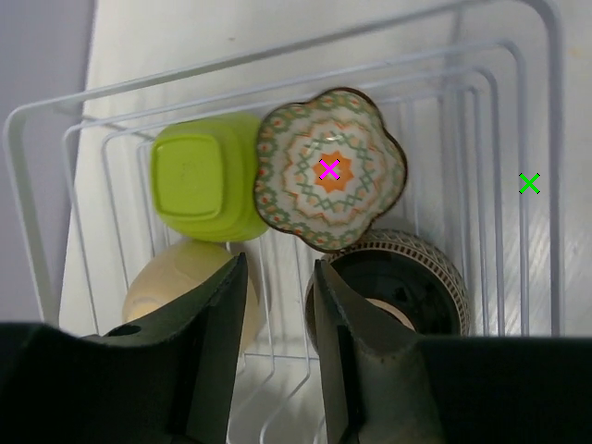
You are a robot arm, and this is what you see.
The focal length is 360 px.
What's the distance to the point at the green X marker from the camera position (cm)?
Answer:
24.4
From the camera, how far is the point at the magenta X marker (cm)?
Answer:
22.3
